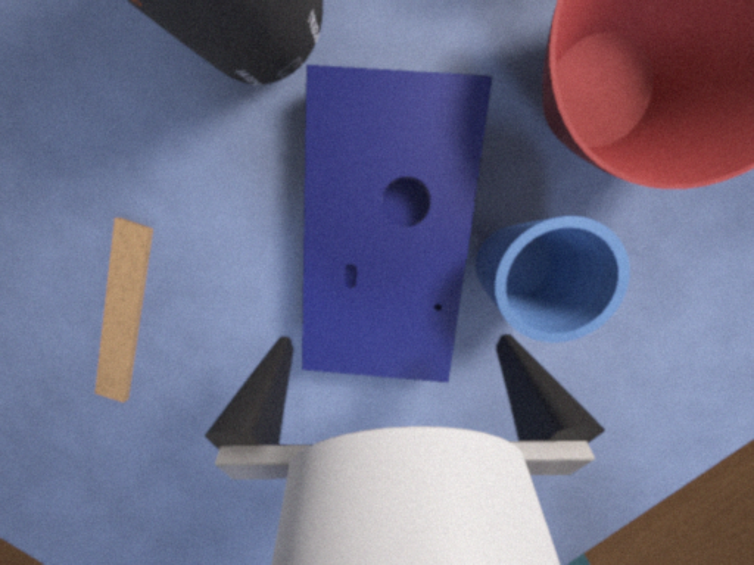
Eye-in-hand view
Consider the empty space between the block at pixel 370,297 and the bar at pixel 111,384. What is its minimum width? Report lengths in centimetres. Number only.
11
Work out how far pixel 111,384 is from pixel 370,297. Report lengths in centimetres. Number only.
22
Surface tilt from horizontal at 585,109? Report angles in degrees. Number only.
0
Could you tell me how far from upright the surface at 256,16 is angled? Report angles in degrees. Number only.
1
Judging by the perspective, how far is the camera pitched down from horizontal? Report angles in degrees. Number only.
77
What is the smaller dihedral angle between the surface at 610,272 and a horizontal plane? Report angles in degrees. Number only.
84
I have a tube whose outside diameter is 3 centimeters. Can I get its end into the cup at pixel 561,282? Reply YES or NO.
YES.
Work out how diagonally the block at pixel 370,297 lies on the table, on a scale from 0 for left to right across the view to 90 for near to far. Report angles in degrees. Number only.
86
